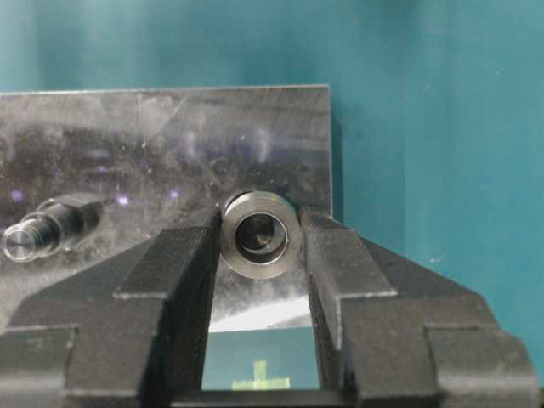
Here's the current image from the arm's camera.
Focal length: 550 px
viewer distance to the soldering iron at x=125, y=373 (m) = soldering iron not found
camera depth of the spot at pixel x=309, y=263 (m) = 0.146
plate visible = yes
